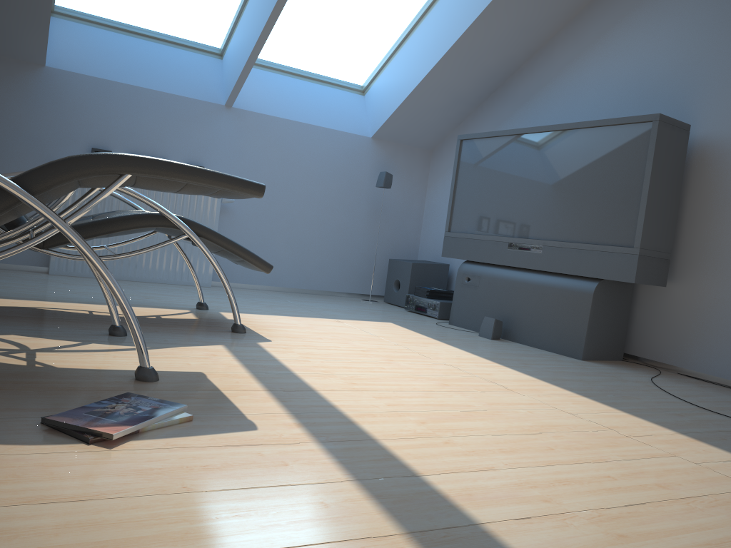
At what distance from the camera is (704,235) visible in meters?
3.64

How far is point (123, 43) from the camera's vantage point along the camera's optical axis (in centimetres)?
501

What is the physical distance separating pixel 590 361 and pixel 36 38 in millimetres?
4215

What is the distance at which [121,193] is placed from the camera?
189 inches

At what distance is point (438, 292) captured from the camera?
5.17 metres

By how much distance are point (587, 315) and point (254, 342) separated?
200 centimetres

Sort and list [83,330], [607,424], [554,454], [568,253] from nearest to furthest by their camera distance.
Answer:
[554,454] < [607,424] < [83,330] < [568,253]

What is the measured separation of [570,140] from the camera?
402 cm

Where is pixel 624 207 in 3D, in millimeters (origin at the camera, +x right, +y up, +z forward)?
(1493, 381, 3653)

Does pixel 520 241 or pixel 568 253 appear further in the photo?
pixel 520 241

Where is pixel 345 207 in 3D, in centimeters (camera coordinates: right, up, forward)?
(-18, 61, 584)

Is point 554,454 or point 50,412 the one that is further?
point 554,454

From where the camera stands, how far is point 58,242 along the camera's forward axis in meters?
2.80

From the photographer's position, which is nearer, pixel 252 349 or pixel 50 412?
pixel 50 412

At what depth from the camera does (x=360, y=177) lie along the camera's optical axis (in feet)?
19.3

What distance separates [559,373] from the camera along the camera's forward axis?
3.18 m

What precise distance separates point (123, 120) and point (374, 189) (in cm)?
226

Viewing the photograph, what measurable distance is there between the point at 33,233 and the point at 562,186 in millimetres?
3053

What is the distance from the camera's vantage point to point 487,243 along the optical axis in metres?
4.53

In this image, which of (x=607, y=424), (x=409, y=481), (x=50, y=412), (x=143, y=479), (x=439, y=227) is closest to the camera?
(x=143, y=479)

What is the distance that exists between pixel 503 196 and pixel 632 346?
132 cm

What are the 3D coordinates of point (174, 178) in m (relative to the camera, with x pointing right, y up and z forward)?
(-0.63, 0.31, 2.08)

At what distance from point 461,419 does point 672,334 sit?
2.28 m
